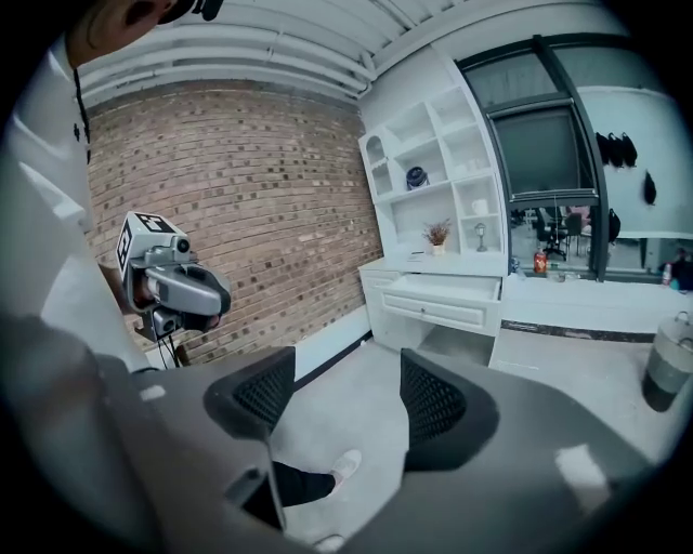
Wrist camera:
how far the drawer located at 446,303 from pixel 324,305
(Unit: centimeters) Tell me briefly. The distance is about 93.9 cm.
Estimate depth: pixel 387,201. (Unit: centimeters) Tell me briefly. Roughly 143.5 cm.
How far does the camera sit from the drawer located at 446,303 in centimeters? Tell me briefly. 60.6 cm, roughly.
If I'm looking through this camera, how far away is pixel 371,254 in centimeters? Tell me briefly. Maybe 164.6 cm.
Work out how far pixel 493,201 is from pixel 406,329. (Unit: centimeters) Tell me briefly. approx 118.4 cm
Distance of pixel 493,201 from the lens in centimeters? Tell me briefly. 94.0 cm or so.
What's the distance between pixel 387,201 and pixel 236,338 in centimeters? Tell me briefly. About 161.9 cm, straight-line.
how far between pixel 371,254 and pixel 423,146
(Unit: centimeters) Tell me briefly. Somewhere around 106.1 cm.
